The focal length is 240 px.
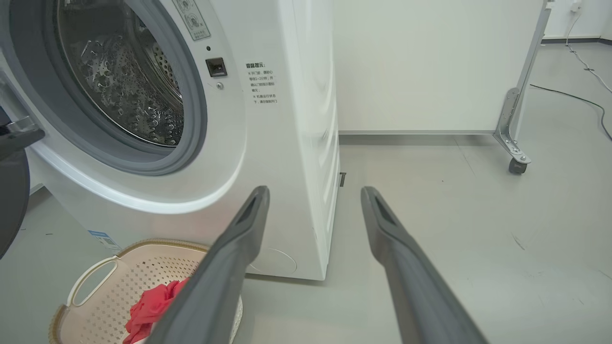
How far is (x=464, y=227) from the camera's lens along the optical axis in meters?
0.61

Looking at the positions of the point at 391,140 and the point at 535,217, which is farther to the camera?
the point at 391,140

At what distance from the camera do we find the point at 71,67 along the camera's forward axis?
412mm

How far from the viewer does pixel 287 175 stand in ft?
1.13

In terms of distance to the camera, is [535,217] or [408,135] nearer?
[535,217]

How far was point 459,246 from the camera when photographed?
57.3 centimetres

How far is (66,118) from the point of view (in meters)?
0.39

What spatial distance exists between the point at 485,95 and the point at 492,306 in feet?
2.19

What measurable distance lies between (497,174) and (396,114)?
15.37 inches

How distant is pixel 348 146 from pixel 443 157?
1.181 ft

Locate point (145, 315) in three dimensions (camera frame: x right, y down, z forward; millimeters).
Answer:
(-258, 209, 373)

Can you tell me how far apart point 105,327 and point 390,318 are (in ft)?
1.83

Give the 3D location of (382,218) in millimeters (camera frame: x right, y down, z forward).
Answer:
(33, 13, 99)

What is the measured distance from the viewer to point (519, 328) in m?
0.42

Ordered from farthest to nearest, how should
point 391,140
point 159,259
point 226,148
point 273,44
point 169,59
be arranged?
point 391,140, point 159,259, point 226,148, point 169,59, point 273,44

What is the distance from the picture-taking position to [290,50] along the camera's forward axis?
254mm

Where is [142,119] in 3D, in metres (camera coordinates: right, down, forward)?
(-0.415, -0.174, 0.599)

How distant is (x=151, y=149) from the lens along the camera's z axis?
0.46m

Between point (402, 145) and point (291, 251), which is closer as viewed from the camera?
point (291, 251)

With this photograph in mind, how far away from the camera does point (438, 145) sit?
925 millimetres

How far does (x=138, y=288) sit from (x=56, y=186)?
27.0 centimetres

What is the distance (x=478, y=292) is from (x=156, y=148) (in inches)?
28.65

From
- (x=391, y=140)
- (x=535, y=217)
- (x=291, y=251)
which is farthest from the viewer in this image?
(x=391, y=140)
